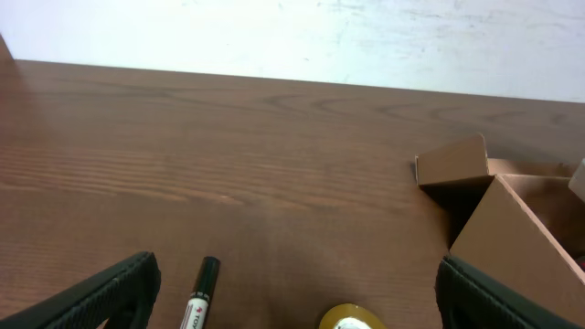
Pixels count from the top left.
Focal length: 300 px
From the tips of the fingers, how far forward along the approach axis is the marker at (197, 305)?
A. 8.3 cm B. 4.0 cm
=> A. 8.3 cm
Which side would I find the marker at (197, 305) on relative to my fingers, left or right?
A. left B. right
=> A. left
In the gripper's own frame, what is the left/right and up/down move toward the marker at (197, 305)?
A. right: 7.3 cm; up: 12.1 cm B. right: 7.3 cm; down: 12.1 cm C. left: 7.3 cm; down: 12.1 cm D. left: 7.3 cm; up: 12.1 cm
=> C. left: 7.3 cm; down: 12.1 cm
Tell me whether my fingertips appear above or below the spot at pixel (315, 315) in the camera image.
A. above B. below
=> A. above
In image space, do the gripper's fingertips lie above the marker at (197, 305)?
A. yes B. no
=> A. yes
